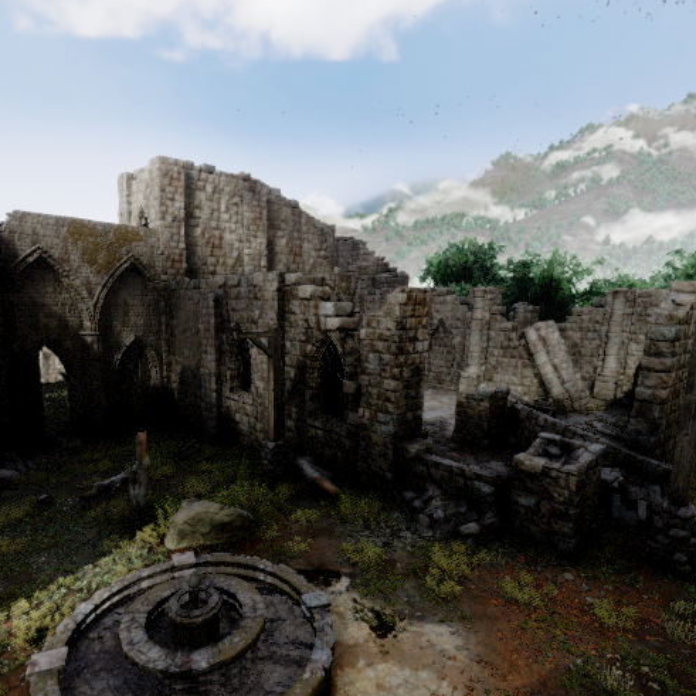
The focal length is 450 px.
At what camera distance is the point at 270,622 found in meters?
6.75

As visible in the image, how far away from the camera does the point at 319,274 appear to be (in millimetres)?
30572

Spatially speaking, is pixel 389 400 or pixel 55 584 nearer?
pixel 55 584

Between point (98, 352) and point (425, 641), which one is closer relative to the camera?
point (425, 641)

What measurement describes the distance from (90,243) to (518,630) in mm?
21353

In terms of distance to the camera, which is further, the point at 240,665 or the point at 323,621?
the point at 323,621

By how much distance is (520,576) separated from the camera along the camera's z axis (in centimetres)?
840

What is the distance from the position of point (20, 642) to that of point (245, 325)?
12.9 metres

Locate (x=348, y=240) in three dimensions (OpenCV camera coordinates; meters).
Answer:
(-0.18, -9.34, 40.67)

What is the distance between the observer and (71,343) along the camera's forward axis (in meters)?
19.8

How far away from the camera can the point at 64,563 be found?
9037 millimetres

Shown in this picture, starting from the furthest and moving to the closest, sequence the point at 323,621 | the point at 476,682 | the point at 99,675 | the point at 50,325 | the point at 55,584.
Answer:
the point at 50,325 > the point at 55,584 > the point at 323,621 > the point at 476,682 > the point at 99,675

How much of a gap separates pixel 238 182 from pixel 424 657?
81.3 feet

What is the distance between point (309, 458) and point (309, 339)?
3.97 meters

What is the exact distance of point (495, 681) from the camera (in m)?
6.19

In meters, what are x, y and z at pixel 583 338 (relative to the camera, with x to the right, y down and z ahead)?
(13.57, -0.49, 27.68)

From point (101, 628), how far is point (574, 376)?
23.2 m

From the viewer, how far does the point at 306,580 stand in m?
7.65

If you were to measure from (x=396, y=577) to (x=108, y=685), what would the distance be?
501 cm

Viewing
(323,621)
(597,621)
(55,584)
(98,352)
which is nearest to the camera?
(323,621)

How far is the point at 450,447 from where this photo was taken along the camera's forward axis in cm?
1640

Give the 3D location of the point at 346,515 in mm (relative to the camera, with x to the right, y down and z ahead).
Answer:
(-68, 4239, 11211)

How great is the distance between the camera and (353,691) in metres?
5.87
